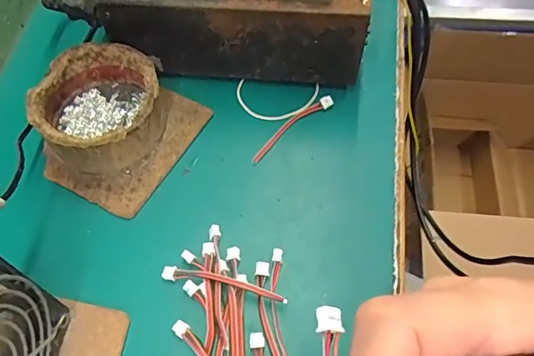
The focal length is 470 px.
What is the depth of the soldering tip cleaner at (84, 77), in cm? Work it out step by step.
Edges: (26, 112), (167, 112)
True span ≈ 9.6 cm
Apparent span = 167 - 26 = 141 px
Distance from the camera = focal length × true span / apparent span = 470 × 9.6 / 141 = 32.0 cm
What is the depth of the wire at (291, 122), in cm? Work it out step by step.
Edges: (252, 158), (332, 98)
True span ≈ 7.0 cm
Apparent span = √((332 - 252)² + (158 - 98)²) = 100 px
Distance from the camera = focal length × true span / apparent span = 470 × 7.0 / 100 = 32.9 cm
